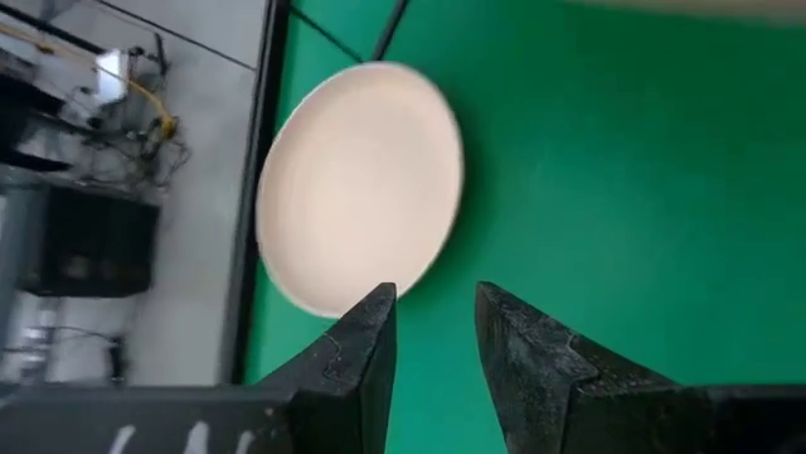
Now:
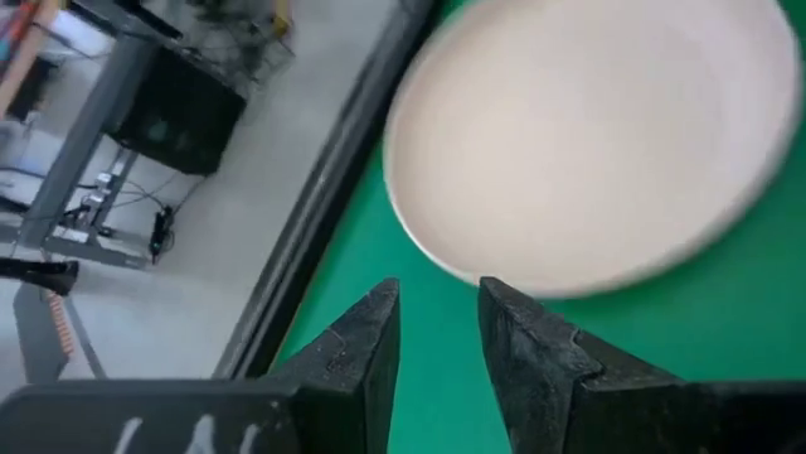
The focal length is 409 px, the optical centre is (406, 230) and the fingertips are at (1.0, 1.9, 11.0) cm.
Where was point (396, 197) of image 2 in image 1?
[279, 279]
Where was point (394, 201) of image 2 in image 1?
[279, 282]
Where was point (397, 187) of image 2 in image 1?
[276, 263]
